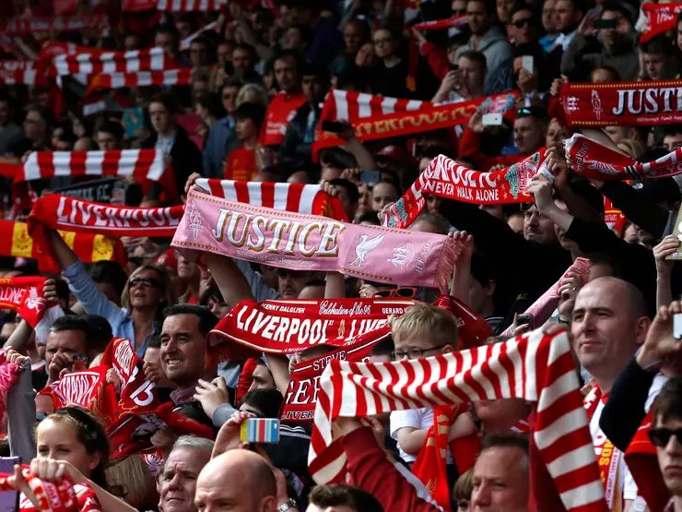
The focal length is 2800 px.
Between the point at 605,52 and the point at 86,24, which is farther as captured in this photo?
the point at 86,24

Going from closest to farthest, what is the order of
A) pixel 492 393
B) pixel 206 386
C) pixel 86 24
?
pixel 492 393
pixel 206 386
pixel 86 24

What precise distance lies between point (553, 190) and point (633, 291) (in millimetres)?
3481

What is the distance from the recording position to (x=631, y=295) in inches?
382

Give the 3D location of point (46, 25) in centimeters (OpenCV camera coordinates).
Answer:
(-392, -307, 3730)

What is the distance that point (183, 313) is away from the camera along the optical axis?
14237 mm

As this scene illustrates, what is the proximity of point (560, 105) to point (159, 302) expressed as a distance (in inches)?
111

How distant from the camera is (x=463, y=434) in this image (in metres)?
10.2

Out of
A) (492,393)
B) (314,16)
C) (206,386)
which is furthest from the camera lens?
(314,16)

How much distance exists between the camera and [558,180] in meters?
13.1

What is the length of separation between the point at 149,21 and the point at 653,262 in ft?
76.8

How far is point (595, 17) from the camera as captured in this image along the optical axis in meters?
20.5

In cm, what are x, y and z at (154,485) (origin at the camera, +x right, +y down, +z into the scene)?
(-80, 98, 1195)

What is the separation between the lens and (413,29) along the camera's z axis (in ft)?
79.0

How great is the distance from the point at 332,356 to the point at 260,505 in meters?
3.86

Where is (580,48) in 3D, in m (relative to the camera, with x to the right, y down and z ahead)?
(1.71, -1.48, 19.95)

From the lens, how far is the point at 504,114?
19.1m

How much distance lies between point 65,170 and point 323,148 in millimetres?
4327

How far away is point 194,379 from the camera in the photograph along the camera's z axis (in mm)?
13994

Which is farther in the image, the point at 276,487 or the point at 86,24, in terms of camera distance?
the point at 86,24

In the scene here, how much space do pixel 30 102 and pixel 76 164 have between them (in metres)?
10.8

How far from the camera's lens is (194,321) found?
14135 mm

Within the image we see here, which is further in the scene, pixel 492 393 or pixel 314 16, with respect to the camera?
pixel 314 16
